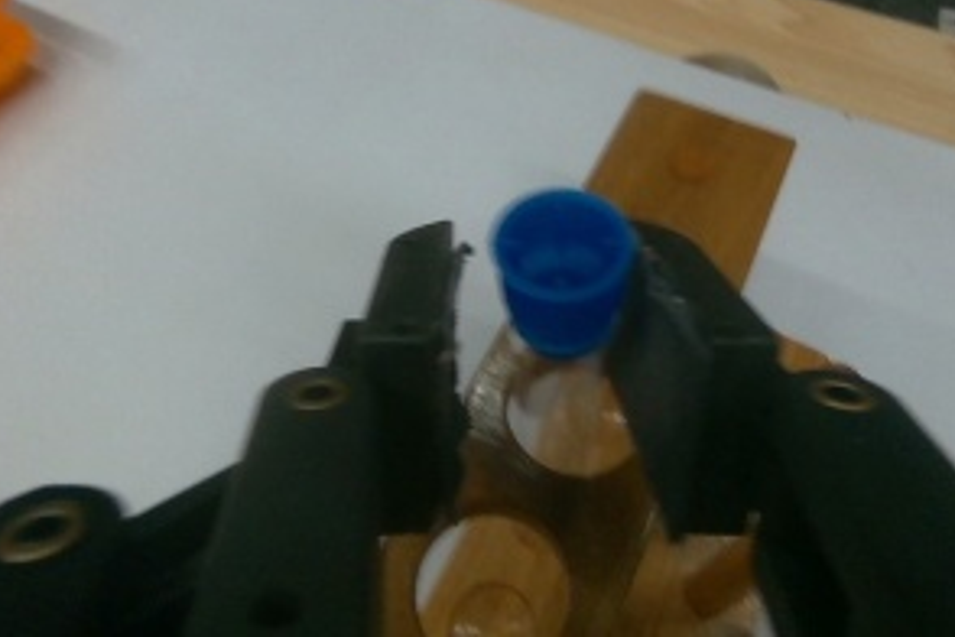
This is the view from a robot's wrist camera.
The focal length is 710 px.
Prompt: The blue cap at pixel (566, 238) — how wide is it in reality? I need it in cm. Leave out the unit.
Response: 1.4

